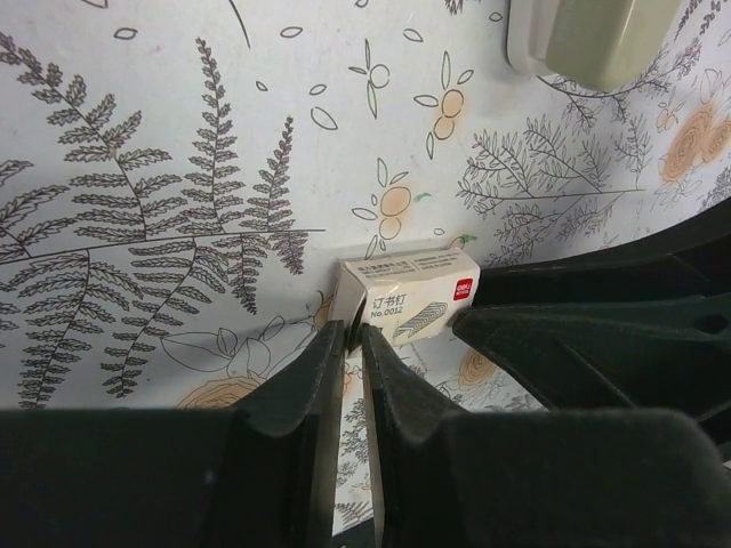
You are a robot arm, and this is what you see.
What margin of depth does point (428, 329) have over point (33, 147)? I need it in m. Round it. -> 0.08 metres.
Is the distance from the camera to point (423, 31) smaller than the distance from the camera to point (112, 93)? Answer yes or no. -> No.
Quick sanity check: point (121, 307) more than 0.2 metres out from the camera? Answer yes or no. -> No.
